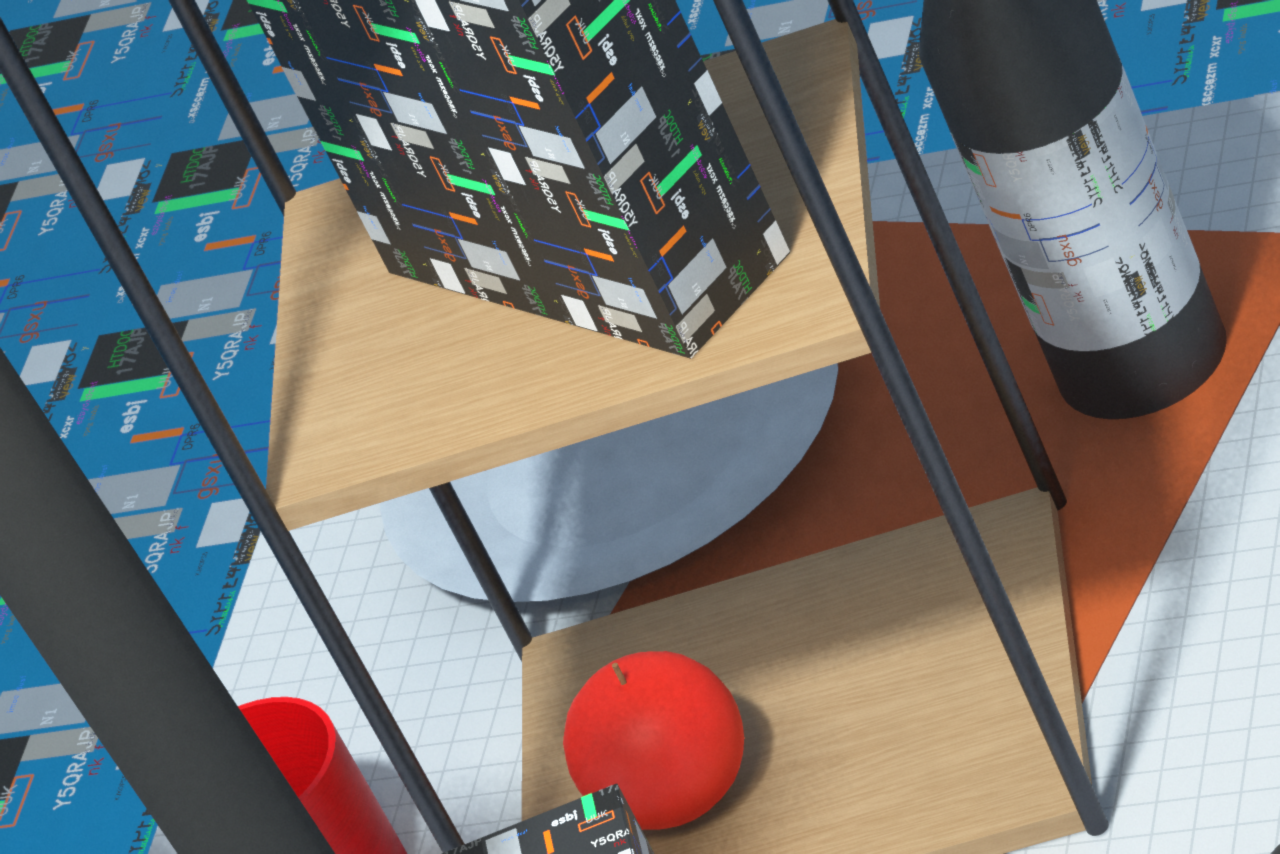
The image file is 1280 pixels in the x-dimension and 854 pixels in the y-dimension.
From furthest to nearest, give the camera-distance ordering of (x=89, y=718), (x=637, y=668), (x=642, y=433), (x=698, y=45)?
(x=698, y=45)
(x=642, y=433)
(x=637, y=668)
(x=89, y=718)

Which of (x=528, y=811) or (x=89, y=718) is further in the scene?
(x=528, y=811)

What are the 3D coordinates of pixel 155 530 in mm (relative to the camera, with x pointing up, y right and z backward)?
(-73, -342, -3486)

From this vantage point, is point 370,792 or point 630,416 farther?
point 370,792

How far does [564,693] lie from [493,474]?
0.17 m

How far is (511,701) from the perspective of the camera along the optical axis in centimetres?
211.5

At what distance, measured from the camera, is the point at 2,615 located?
3.48m

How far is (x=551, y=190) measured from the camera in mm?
1771

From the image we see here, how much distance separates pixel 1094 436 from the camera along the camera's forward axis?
210.2cm

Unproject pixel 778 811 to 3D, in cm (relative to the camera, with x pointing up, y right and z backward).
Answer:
(-15.4, 5.6, -198.2)

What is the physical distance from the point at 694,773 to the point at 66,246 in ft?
6.31

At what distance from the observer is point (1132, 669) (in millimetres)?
1987

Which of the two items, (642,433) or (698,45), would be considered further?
(698,45)

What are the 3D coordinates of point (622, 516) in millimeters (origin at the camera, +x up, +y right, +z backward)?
(-39, -8, -2172)

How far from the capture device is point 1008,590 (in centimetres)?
203.1

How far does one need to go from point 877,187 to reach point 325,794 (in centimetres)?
46.3

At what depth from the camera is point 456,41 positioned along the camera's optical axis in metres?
1.74

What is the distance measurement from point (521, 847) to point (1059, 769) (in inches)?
10.15

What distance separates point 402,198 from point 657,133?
0.451 ft

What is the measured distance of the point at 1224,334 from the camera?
2.12m

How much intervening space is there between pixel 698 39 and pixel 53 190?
1.781 ft

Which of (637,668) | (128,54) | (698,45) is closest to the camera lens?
(637,668)

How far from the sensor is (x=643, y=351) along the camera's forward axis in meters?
1.81
